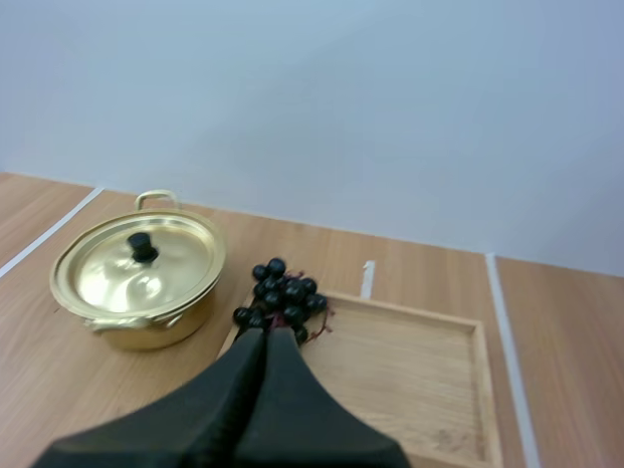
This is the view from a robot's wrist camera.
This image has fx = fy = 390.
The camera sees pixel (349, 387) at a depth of 371 millimeters.
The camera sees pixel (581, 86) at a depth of 394 millimeters.
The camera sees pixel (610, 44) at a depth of 367 millimeters.
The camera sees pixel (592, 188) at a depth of 456 millimeters.
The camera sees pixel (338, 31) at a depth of 412 millimeters.
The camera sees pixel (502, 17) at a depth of 371 millimeters.
